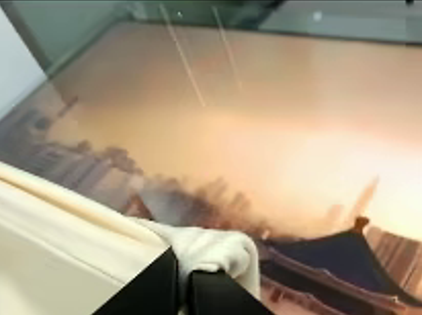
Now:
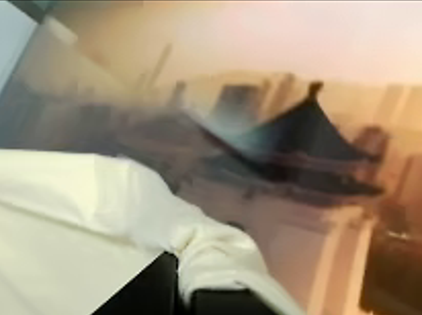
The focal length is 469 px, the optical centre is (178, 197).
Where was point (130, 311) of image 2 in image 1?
on the gripper
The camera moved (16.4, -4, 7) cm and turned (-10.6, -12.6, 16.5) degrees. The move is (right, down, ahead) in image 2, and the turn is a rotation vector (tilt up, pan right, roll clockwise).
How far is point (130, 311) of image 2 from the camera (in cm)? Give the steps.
Same point in image 1: it moves with the camera, so can't triangulate
Estimated depth: about 14.1 cm
